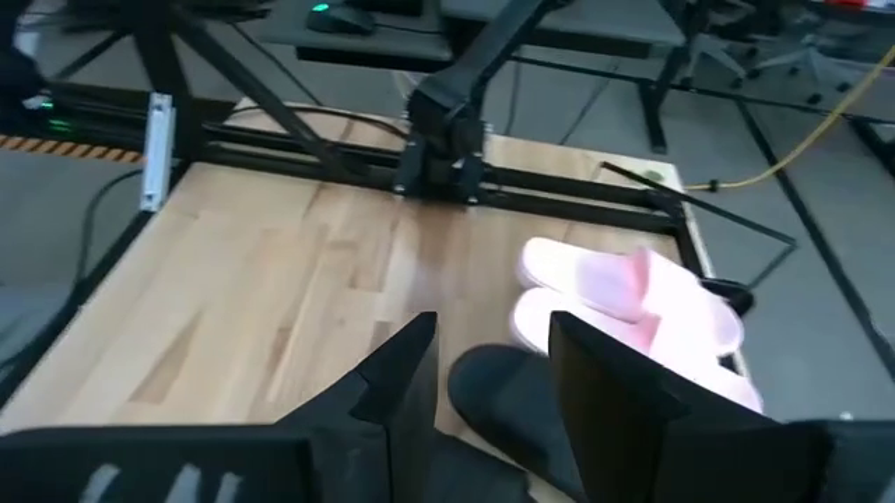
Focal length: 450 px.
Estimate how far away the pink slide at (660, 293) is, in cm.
49.1
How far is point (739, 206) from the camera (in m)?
2.252
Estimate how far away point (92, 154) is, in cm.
65.8
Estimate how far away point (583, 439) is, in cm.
8.5
